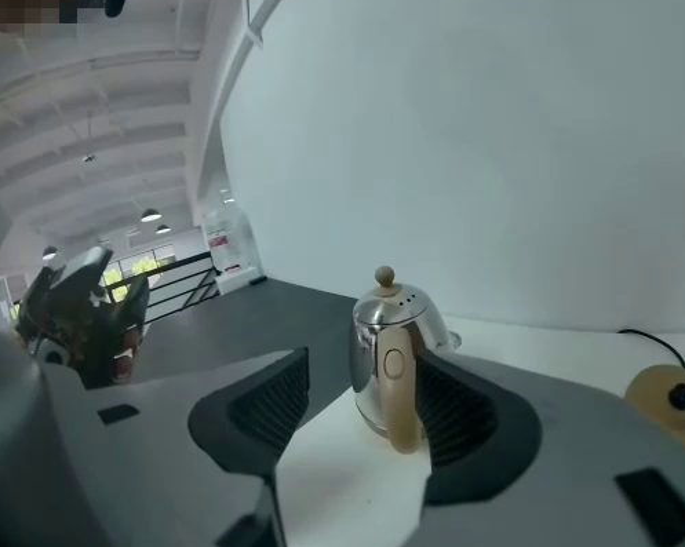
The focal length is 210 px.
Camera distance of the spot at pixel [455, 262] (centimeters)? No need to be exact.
41 centimeters

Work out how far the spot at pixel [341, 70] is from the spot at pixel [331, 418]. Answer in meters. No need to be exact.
0.80 meters

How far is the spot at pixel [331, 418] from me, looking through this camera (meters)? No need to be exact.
0.29 meters

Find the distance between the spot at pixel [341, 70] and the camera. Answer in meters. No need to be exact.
0.43 meters

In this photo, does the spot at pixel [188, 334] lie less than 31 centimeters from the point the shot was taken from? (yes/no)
no

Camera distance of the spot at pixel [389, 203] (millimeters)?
486 millimeters

